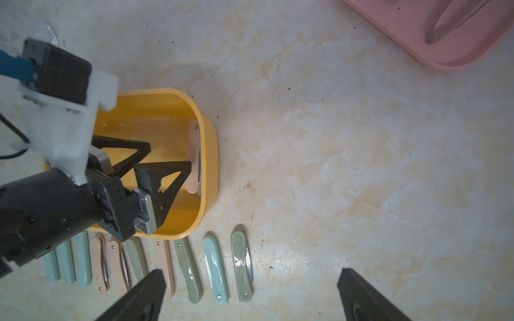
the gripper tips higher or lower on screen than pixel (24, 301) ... higher
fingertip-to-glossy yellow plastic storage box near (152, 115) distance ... 264 mm
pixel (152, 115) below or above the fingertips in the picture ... above
